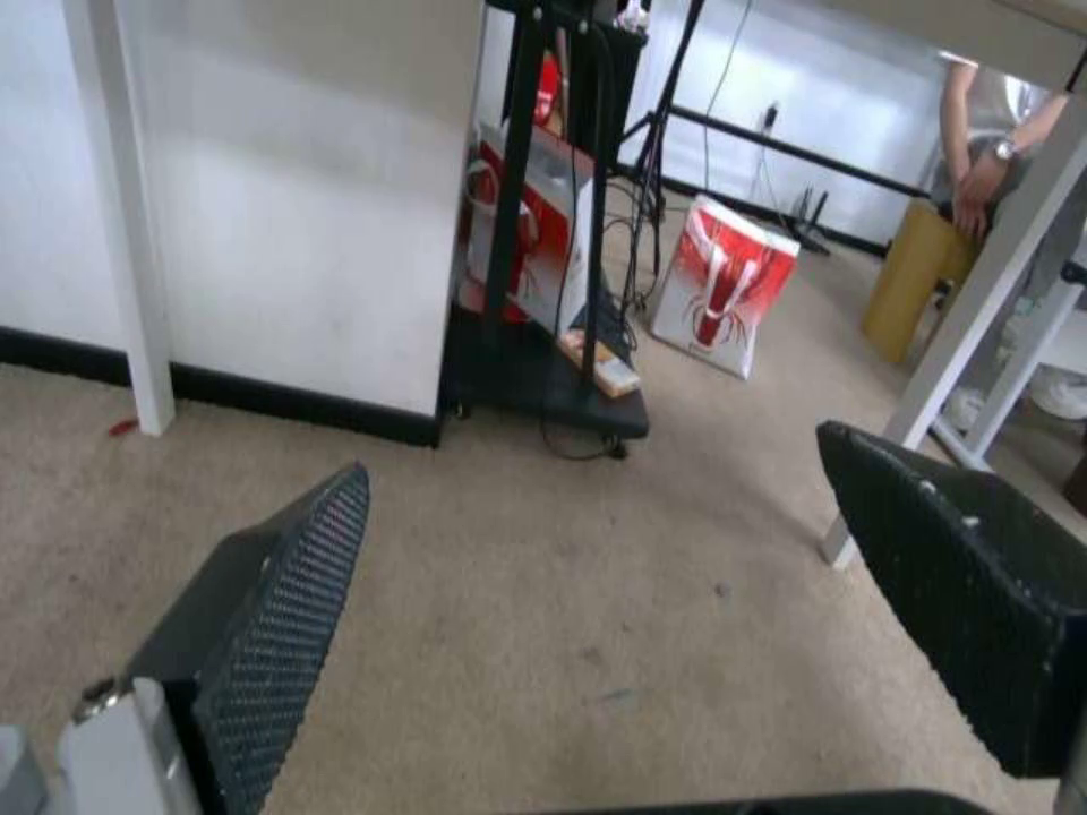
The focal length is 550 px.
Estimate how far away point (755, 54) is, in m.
2.551
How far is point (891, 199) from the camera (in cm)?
288.5
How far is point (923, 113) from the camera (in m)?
2.700
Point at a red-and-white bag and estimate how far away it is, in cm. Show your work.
Location: (730, 267)
Edges: (670, 265), (770, 306)
Span in the image = √((770 - 670)² + (306 - 265)²) = 108 px
Actual span ≈ 26.8 cm
Distance from the camera = focal length × actual span / span in the image = 550 × 26.8 / 108 = 136.5 cm
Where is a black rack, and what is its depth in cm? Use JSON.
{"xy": [499, 363], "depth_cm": 107.2}
